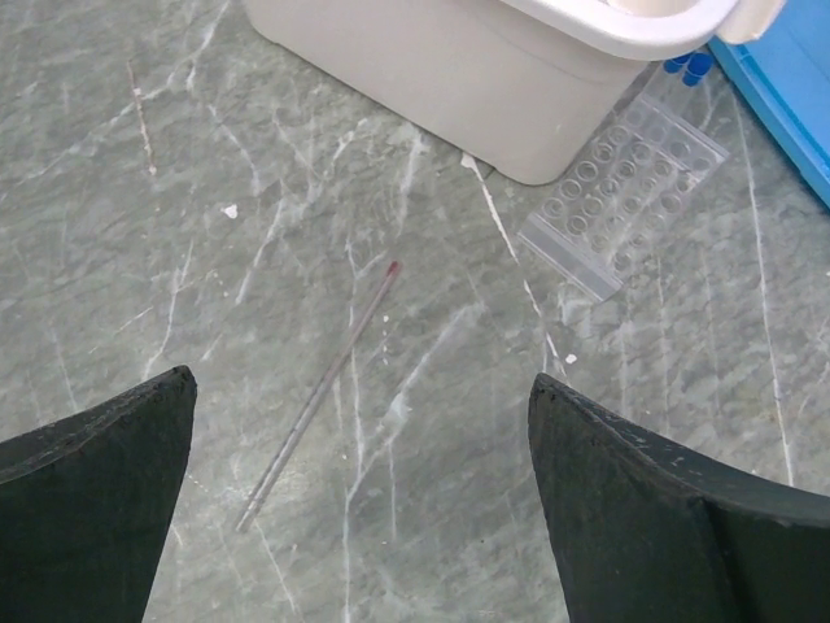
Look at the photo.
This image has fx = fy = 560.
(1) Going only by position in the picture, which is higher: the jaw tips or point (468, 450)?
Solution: The jaw tips are higher in the picture.
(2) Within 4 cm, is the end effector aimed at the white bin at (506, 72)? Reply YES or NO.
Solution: NO
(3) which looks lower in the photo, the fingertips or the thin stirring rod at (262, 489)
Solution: The thin stirring rod at (262, 489) is lower in the photo.
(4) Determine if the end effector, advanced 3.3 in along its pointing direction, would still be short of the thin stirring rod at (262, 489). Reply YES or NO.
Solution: NO
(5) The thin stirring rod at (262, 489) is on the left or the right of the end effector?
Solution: Left, as far as I can tell.
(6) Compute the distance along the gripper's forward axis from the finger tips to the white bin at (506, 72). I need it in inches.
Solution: 8.3 in forward.
